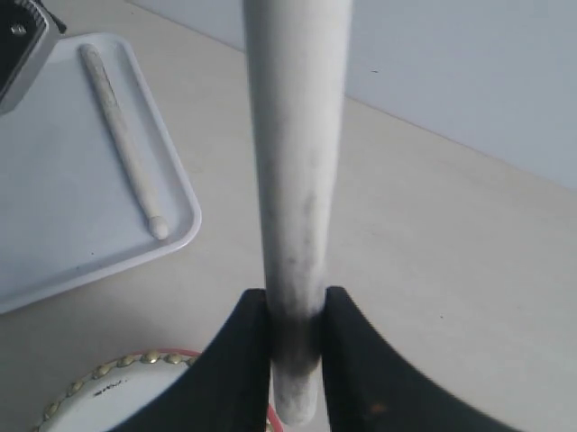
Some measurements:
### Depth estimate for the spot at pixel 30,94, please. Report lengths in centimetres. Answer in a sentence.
That's 42.5 centimetres.

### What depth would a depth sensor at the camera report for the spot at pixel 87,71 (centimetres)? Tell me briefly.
44.5 centimetres or so.

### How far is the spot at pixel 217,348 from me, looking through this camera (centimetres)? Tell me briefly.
Close to 8.7 centimetres.

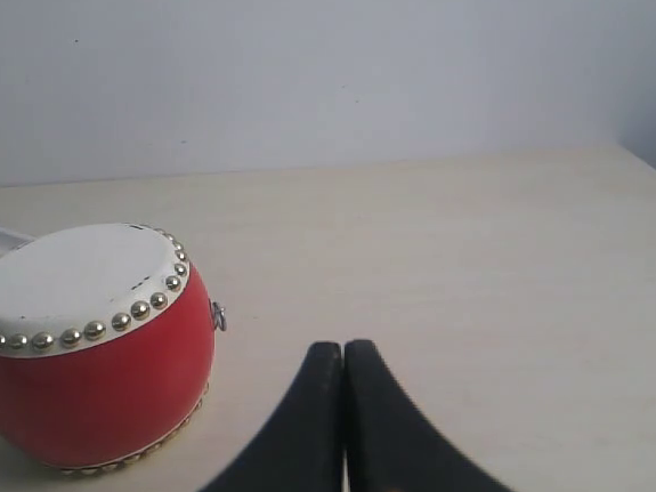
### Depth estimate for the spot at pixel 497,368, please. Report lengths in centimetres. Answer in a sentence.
That's 39.9 centimetres.

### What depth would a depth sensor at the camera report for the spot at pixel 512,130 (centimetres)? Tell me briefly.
69.7 centimetres or so.

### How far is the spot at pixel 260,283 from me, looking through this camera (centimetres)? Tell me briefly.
Close to 49.1 centimetres.

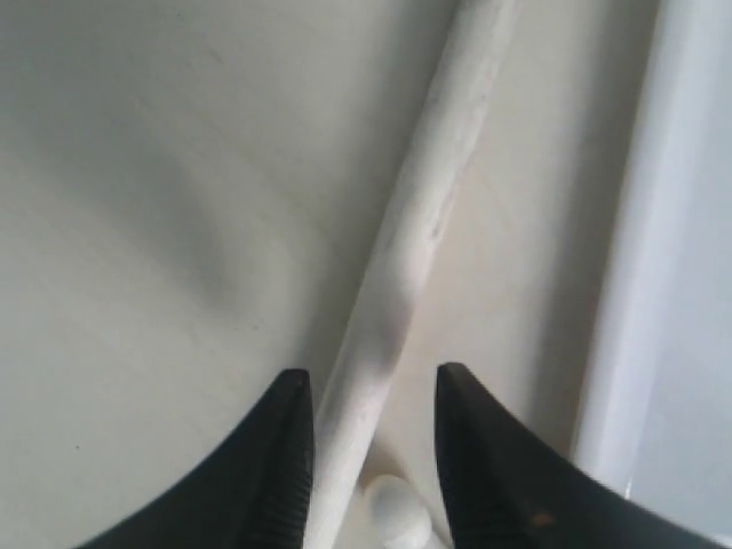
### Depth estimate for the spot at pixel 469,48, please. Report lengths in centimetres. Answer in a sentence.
That's 13.6 centimetres.

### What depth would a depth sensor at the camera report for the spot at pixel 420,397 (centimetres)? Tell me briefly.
15.0 centimetres or so.

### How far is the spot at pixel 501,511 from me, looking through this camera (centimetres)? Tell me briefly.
Close to 7.0 centimetres.

